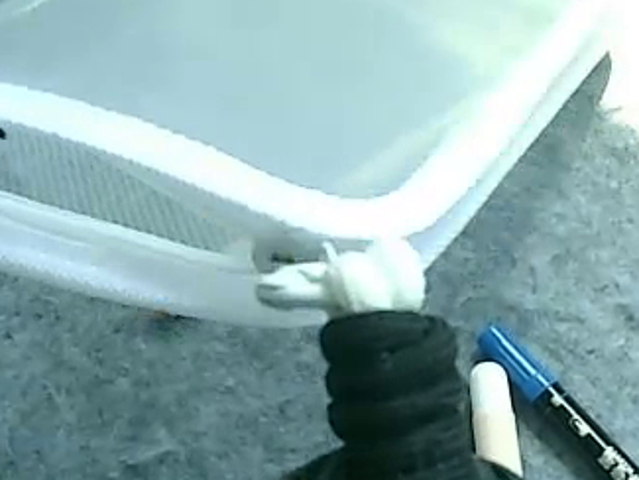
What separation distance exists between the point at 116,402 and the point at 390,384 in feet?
0.531

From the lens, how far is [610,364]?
0.825ft

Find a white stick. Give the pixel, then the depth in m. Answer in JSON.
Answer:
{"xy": [494, 416], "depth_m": 0.237}

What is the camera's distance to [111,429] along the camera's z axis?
25.5 centimetres

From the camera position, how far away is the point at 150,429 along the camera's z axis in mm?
254

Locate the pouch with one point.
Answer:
(282, 38)

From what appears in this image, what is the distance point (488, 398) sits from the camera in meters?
0.240

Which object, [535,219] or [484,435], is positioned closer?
[484,435]

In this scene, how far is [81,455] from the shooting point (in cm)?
25.2

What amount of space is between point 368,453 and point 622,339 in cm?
16.5

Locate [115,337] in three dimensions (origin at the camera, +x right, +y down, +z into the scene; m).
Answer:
(-0.059, 0.029, 0.269)

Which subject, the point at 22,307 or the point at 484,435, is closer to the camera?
the point at 484,435

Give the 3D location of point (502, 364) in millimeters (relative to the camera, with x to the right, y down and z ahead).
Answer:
(52, 36, 248)

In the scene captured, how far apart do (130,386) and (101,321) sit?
23 millimetres

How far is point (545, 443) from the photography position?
0.794ft

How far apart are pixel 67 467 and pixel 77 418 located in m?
0.014

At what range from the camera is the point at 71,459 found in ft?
0.824

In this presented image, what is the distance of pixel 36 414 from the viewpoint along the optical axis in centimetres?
25.9

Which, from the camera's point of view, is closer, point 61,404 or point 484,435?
point 484,435
